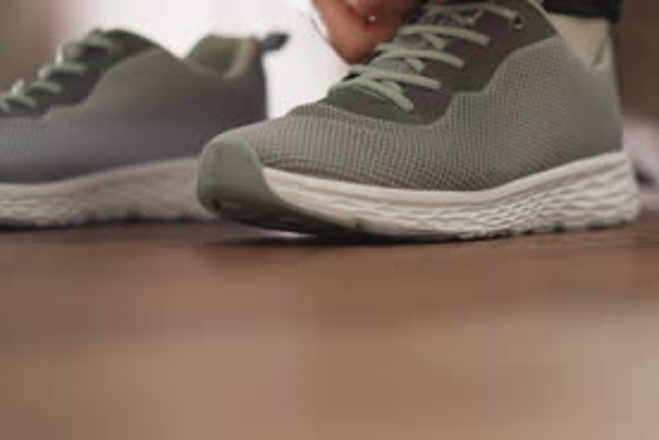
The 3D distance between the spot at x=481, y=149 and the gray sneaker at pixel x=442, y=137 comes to 2.8 centimetres.
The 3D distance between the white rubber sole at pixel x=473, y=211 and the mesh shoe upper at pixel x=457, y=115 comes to 5.8 centimetres.
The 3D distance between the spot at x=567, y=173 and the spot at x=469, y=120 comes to 9.4 centimetres.
